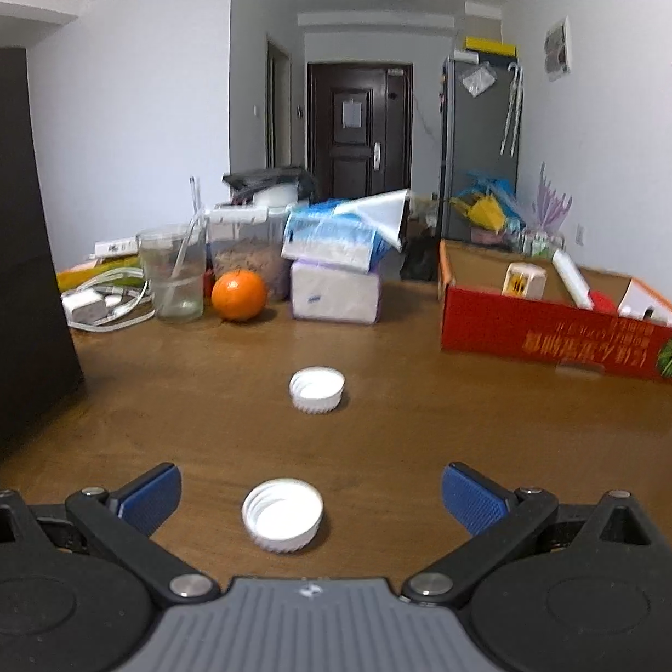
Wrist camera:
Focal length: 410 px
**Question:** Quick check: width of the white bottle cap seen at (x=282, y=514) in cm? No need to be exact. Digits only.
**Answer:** 4

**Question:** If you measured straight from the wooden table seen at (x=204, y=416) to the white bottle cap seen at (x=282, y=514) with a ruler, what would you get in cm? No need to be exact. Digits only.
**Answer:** 13

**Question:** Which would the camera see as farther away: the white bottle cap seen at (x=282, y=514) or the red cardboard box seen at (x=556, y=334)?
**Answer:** red cardboard box

